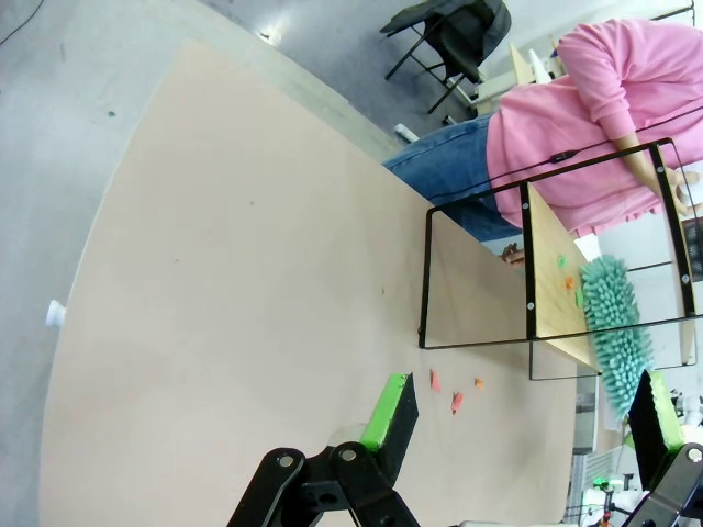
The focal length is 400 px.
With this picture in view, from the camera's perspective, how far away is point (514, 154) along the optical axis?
707 mm
